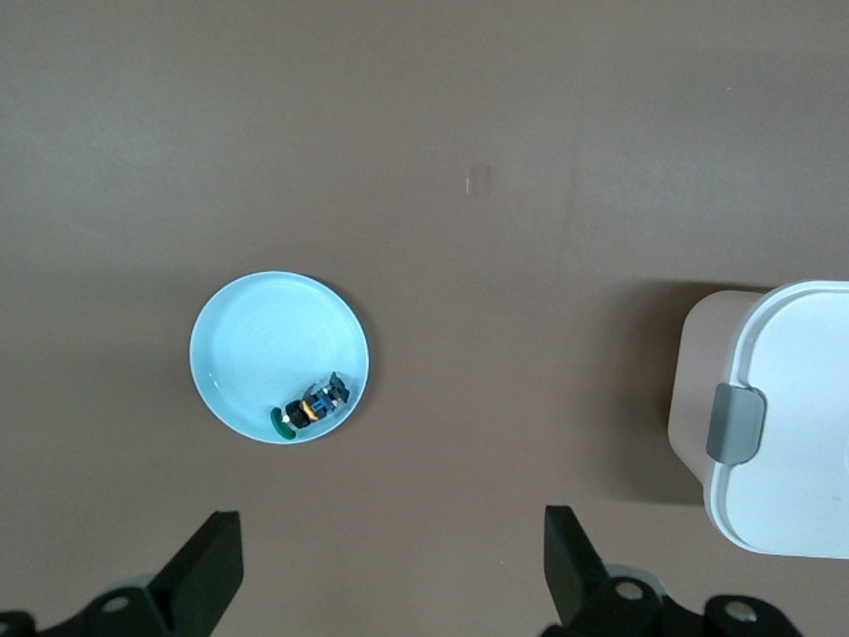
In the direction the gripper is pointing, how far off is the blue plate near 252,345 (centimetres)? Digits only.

38.4

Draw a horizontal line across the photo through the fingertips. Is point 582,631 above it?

no

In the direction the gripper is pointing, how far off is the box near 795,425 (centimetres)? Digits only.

23.6

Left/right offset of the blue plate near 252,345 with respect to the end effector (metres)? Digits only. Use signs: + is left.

0.178

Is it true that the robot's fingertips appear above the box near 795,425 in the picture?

no

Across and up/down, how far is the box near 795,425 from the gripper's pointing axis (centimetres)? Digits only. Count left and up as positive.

[-29.9, -3.8]

